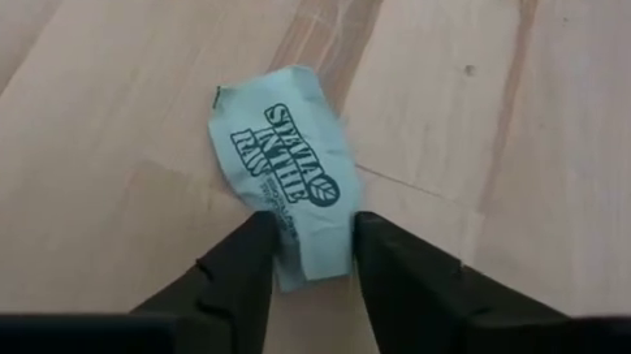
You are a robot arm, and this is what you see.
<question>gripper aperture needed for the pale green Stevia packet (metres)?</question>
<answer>0.03</answer>
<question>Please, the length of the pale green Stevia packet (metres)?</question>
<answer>0.06</answer>
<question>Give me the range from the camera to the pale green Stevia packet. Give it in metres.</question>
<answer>0.11</answer>
